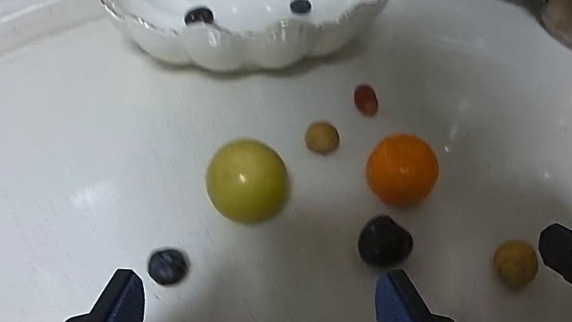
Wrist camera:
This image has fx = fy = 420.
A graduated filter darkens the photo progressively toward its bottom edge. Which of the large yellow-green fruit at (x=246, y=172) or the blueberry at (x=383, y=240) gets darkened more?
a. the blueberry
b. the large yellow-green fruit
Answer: a. the blueberry
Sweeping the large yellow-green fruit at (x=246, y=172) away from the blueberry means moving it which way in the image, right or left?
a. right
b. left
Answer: b. left
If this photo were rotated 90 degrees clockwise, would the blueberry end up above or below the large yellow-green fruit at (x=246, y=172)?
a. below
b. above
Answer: a. below
